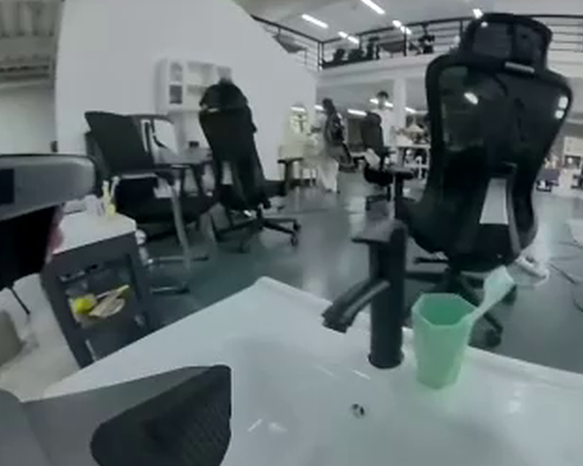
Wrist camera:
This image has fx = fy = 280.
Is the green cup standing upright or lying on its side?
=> Standing upright
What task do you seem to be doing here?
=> Handling items at a sink
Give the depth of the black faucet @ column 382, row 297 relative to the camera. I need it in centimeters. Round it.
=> 29 centimetres
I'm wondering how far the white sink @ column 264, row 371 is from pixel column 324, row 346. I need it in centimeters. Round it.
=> 9 centimetres
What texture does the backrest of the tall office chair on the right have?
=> See-through mesh
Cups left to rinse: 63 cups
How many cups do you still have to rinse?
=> I still have 63 cups to rinse.
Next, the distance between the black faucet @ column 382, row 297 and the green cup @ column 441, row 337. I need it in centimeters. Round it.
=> 7 centimetres
